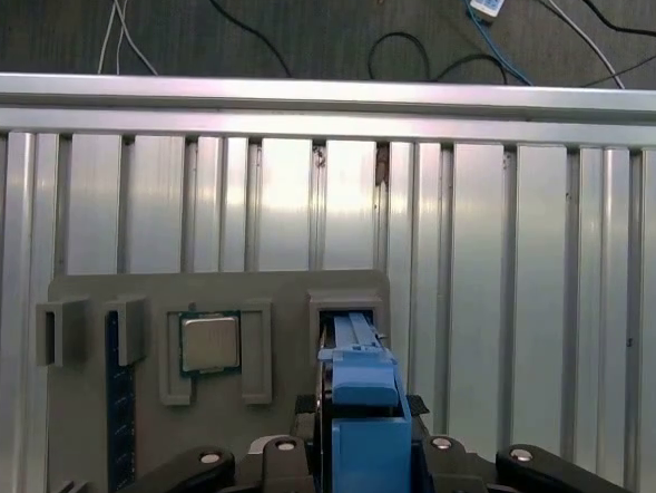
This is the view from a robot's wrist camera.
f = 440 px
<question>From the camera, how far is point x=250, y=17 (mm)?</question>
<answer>1122 millimetres</answer>
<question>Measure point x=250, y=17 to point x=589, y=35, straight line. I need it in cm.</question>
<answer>88.1 centimetres</answer>
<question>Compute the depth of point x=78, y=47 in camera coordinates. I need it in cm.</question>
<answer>112.7 centimetres</answer>
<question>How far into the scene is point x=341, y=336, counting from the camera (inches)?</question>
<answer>7.3 inches</answer>
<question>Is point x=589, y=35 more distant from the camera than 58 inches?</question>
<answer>no</answer>
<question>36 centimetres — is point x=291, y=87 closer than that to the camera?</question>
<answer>yes</answer>
